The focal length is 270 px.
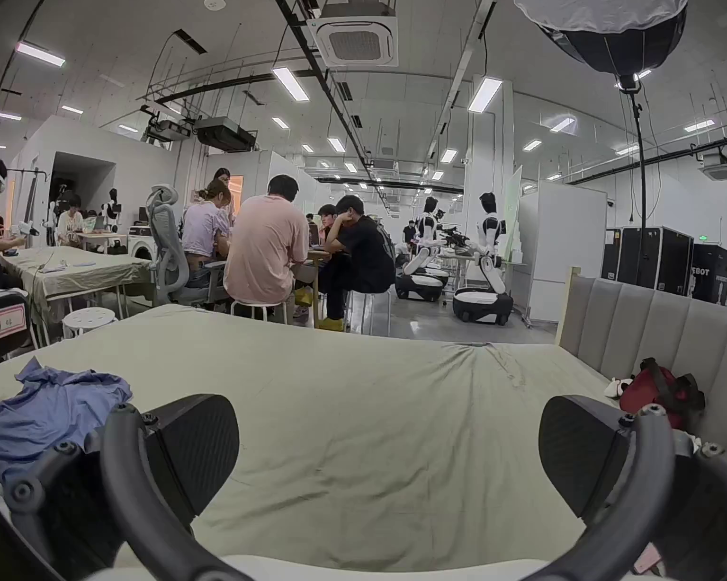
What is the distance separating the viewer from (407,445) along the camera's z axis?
1.647ft

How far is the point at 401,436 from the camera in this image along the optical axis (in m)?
0.529

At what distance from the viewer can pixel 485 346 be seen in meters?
0.994

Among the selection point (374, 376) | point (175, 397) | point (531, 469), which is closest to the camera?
point (531, 469)

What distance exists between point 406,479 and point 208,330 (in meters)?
0.907

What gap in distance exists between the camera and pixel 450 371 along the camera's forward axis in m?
0.816

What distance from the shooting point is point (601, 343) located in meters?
0.807

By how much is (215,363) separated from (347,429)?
474 millimetres

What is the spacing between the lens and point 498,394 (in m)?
0.668

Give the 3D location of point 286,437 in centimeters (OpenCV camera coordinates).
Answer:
(-16.5, 31.0, 50.4)

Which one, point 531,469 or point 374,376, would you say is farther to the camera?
point 374,376

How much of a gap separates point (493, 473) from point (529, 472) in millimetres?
77

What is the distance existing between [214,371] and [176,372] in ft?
0.395

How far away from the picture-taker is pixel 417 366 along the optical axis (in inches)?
33.47

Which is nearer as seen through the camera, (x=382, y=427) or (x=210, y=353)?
(x=382, y=427)

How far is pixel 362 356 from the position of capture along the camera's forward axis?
901mm

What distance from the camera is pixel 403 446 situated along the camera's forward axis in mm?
500

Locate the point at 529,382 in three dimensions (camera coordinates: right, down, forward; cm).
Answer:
(51.5, 30.6, 71.6)

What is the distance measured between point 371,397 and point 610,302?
1003mm

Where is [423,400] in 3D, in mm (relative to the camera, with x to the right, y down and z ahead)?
(150, 293, 662)

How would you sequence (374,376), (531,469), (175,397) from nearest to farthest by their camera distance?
(531,469)
(175,397)
(374,376)

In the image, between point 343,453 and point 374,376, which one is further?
point 374,376

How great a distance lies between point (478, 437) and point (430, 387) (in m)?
0.232
